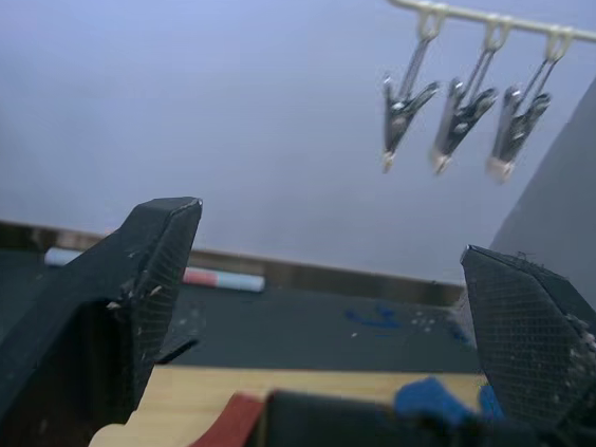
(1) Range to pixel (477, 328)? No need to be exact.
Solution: 10 cm
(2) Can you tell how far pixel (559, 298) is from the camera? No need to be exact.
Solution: 7 cm
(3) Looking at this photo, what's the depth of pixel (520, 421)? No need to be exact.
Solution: 8 cm
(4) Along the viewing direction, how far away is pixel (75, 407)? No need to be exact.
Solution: 7 cm
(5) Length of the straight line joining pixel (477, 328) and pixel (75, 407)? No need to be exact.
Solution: 8 cm
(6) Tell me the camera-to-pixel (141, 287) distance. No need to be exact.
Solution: 7 cm
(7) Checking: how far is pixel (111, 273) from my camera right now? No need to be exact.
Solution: 7 cm
